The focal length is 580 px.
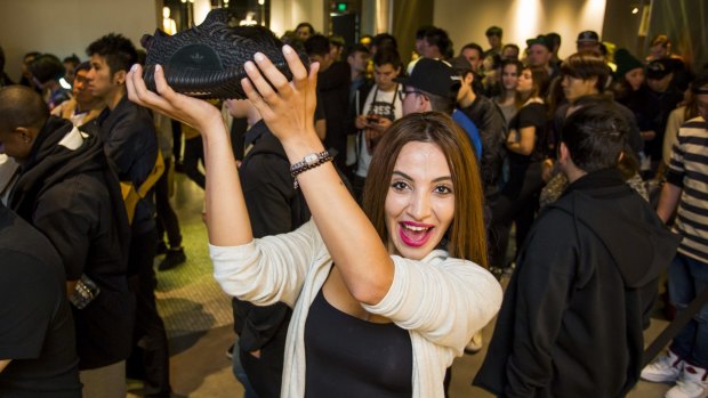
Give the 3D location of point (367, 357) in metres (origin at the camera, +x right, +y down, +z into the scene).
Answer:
(0.03, 0.34, 1.22)

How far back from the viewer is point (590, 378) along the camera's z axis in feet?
6.90

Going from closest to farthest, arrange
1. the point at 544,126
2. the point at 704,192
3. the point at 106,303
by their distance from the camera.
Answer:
the point at 106,303 → the point at 704,192 → the point at 544,126

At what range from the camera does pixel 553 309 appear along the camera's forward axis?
6.52ft

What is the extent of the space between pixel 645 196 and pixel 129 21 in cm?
645

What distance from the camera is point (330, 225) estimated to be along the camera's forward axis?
2.95 feet

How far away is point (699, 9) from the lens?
647 cm

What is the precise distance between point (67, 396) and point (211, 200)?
0.93m

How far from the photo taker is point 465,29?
10406mm

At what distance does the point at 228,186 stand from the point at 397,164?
0.40m

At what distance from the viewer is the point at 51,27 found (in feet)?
23.3

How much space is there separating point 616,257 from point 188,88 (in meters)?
1.60

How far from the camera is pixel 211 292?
13.4 ft

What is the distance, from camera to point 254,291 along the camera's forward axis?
3.86 feet

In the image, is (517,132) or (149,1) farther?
(149,1)

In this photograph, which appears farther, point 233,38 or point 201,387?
point 201,387

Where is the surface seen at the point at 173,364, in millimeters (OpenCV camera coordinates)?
(-1021, 934, 3248)

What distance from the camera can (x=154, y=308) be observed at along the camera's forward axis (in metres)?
2.93

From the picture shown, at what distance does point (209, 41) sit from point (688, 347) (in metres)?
3.11

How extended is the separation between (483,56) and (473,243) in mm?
7131

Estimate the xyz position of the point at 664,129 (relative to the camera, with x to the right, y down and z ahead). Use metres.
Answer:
(2.54, -0.57, 4.71)

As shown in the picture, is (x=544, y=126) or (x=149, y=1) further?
(x=149, y=1)

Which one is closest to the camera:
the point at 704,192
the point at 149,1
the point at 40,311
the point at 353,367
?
the point at 353,367
